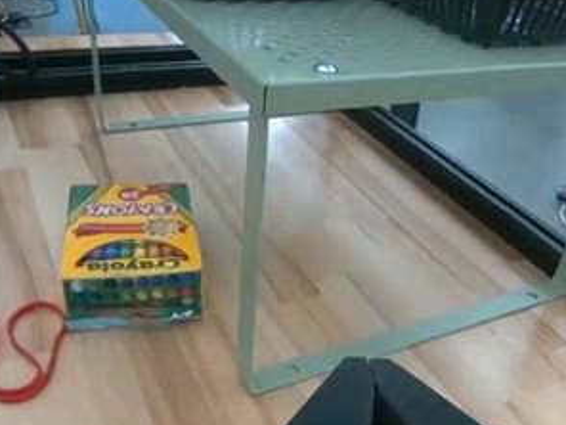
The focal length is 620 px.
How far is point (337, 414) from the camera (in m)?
0.081
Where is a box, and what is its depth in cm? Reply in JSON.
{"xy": [134, 265], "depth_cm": 33.2}
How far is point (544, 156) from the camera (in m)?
2.698
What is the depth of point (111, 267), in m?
0.330
